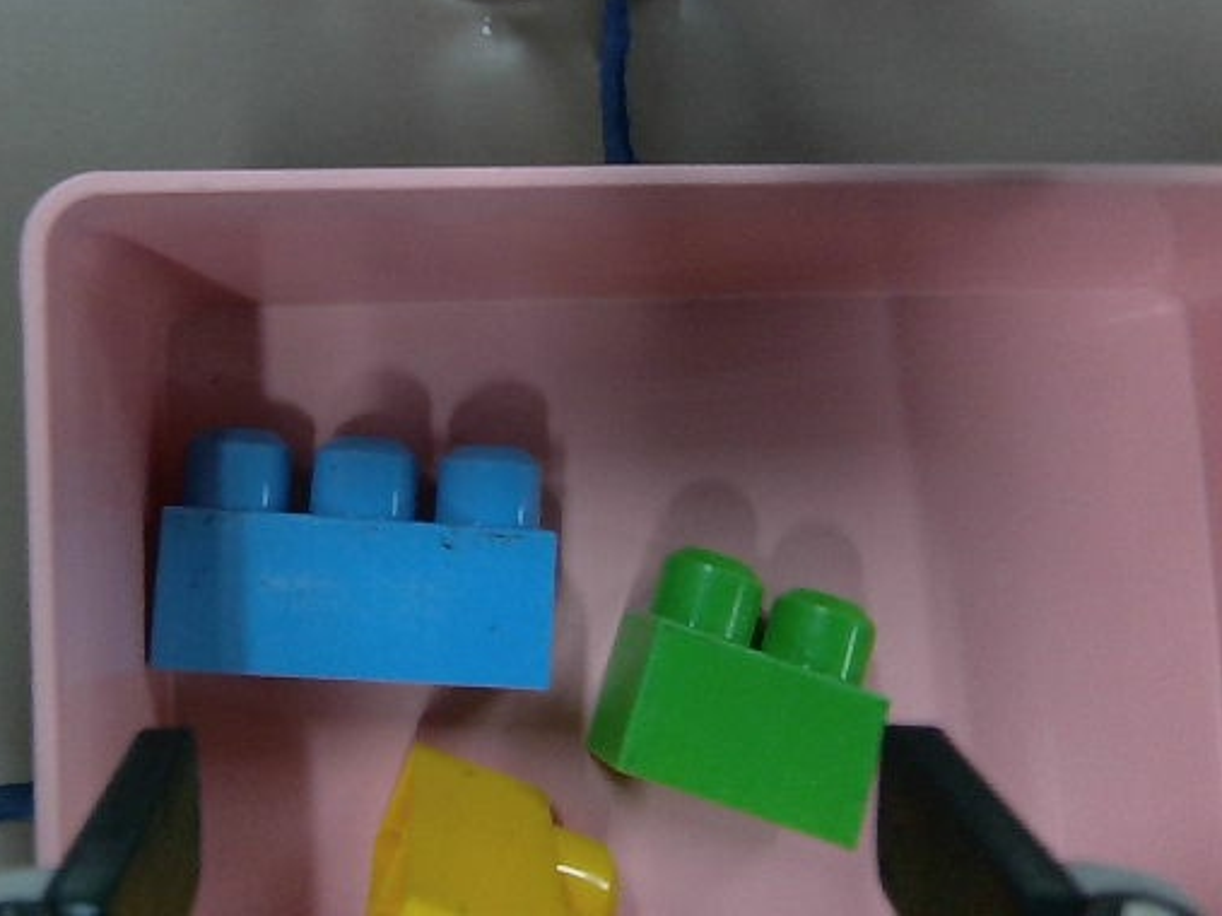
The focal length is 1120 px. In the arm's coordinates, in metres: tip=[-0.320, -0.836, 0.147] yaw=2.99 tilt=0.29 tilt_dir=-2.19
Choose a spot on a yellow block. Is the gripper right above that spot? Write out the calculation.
Yellow block: at (471, 842)
Spot straight below the gripper: (456, 650)
Offset right in the picture ≈ 0.003 m
Offset up in the picture ≈ -0.044 m
Picture right, in the arm's axes = (cos(yaw), sin(yaw)) = (cos(2.99), sin(2.99)) = (-0.989, 0.151)
Picture up, in the arm's axes = (-sin(yaw), cos(yaw)) = (-0.151, -0.989)
Move = offset right * picture right + offset up * picture up = 0.003 * (-0.989, 0.151) + (-0.044) * (-0.151, -0.989) = (0.004, 0.044) m
Target = tip + move = (-0.320, -0.836) + (0.004, 0.044) = (-0.316, -0.792) m
Distance to move = sqrt(0.004^2 + 0.044^2) = 0.044 m
Lined up (within 0.02 m)? 0.044 >= 0.02, so no
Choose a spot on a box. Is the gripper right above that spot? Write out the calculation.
Box: at (921, 391)
Spot straight below the gripper: (456, 650)
Offset right in the picture ≈ 0.141 m
Offset up in the picture ≈ 0.065 m
Picture right, in the arm's axes = (cos(yaw), sin(yaw)) = (cos(2.99), sin(2.99)) = (-0.989, 0.151)
Picture up, in the arm's axes = (-sin(yaw), cos(yaw)) = (-0.151, -0.989)
Move = offset right * picture right + offset up * picture up = 0.141 * (-0.989, 0.151) + 0.065 * (-0.151, -0.989) = (-0.149, -0.043) m
Target = tip + move = (-0.320, -0.836) + (-0.149, -0.043) = (-0.469, -0.879) m
Distance to move = sqrt((-0.149)^2 + (-0.043)^2) = 0.155 m
Lined up (within 0.02 m)? 0.155 >= 0.02, so no
